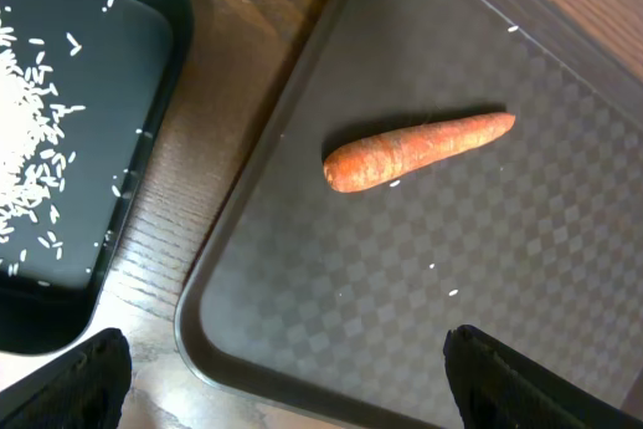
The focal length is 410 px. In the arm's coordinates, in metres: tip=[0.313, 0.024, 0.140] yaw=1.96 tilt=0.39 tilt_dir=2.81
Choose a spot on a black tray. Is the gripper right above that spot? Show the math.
Black tray: pixel (4, 312)
Going straight down, the gripper lands at: (216, 224)
Offset right in the image ≈ -0.112 m
Offset up in the image ≈ -0.041 m
Image right, in the arm's axes = (cos(yaw), sin(yaw)) = (cos(1.96), sin(1.96)) = (-0.379, 0.925)
Image up, in the arm's axes = (-sin(yaw), cos(yaw)) = (-0.925, -0.379)
Move = offset right × image right + offset up × image up = -0.112 × (-0.379, 0.925) + (-0.041) × (-0.925, -0.379) = (0.080, -0.088) m
Goal = tip + move = (0.313, 0.024) + (0.080, -0.088) = (0.393, -0.064) m
Distance to move = √(0.080² + (-0.088)²) = 0.119 m
Lined up (within 0.02 m)? 0.119 ≥ 0.02, so no
